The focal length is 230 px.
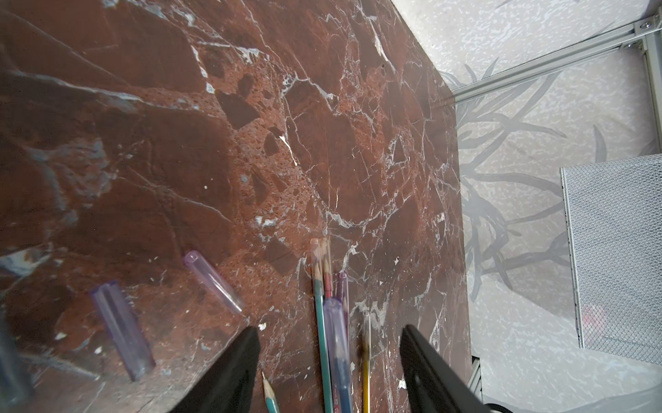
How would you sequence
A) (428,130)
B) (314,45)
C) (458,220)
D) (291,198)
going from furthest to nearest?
(458,220) → (428,130) → (314,45) → (291,198)

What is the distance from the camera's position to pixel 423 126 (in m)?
0.457

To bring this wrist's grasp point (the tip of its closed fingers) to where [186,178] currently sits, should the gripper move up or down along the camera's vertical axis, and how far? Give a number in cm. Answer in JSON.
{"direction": "up", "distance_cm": 6.6}

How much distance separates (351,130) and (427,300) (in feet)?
1.019

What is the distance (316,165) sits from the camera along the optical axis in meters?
0.225

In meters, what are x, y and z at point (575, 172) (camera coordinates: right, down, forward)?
(0.504, -0.063, 0.472)

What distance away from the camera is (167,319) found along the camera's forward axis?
0.127 metres

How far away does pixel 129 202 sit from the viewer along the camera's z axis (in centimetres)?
11.9

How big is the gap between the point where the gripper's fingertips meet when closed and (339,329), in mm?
130

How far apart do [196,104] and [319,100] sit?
121 mm

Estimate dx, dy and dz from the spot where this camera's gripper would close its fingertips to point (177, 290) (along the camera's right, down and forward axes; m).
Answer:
(-0.086, -0.005, 0.037)

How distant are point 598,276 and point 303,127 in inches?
27.07

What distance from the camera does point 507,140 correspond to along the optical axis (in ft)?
2.110

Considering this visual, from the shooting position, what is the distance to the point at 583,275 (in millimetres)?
461

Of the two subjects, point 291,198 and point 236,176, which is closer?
point 236,176

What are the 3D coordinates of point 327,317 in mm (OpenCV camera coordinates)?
(-2, 94, 209)

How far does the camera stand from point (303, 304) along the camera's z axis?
20.0 centimetres

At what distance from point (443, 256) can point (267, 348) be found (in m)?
0.436

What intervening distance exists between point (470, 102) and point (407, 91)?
42.8 centimetres

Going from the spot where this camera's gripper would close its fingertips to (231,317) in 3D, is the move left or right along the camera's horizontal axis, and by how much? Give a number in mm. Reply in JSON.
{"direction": "left", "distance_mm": 64}

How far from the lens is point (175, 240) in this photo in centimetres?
13.3

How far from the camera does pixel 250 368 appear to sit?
0.283 ft

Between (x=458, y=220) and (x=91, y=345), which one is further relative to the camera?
(x=458, y=220)

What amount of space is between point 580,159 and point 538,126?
4.62 inches

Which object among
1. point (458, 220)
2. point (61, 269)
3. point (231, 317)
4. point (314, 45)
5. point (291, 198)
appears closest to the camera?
point (61, 269)

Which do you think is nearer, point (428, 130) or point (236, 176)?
point (236, 176)

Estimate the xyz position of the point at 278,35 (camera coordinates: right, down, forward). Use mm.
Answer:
(-44, -138, 201)
